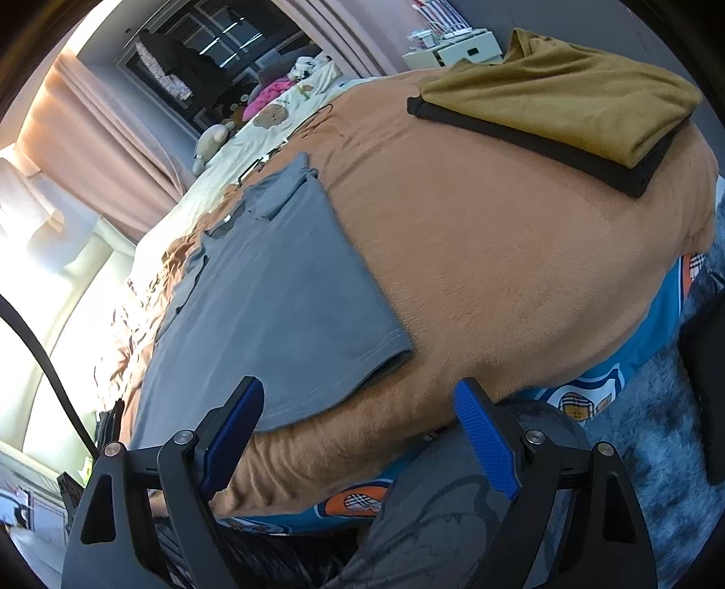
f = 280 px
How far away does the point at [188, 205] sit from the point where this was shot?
Around 1194 millimeters.
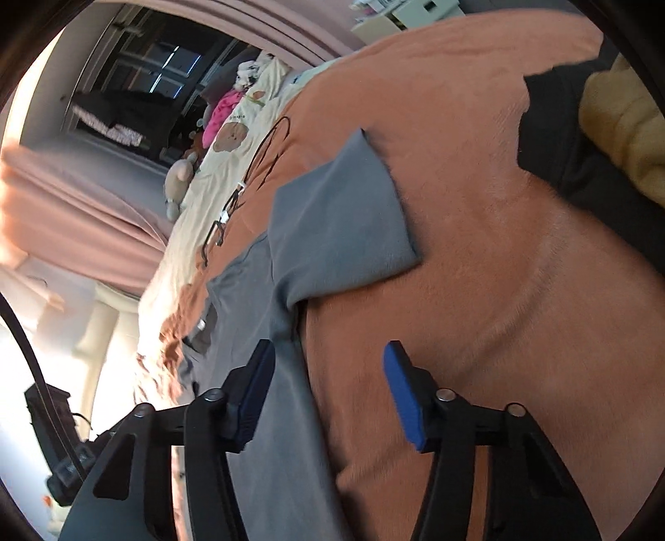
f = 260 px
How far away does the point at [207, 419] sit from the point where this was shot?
Around 67 millimeters.
